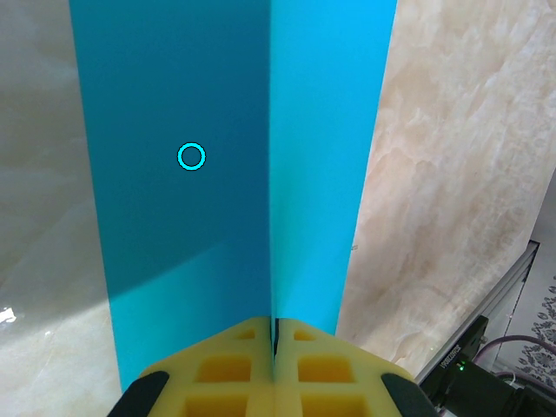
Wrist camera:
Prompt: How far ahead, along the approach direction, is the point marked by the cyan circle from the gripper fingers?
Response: 0.021 metres.

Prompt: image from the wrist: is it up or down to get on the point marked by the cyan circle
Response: Up.

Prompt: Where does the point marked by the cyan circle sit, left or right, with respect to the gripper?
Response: Left.

